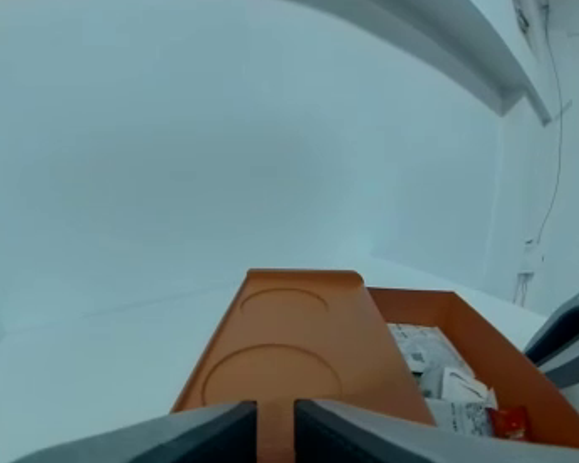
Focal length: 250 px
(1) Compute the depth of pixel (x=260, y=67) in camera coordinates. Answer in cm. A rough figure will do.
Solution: 43 cm
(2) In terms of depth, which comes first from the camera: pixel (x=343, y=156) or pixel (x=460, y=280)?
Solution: Pixel (x=343, y=156)
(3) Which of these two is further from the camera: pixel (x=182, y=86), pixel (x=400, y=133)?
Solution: Pixel (x=400, y=133)
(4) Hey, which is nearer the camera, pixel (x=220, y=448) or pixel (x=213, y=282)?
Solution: Pixel (x=220, y=448)
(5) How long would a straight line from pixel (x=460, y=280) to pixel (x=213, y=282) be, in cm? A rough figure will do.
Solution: 108 cm
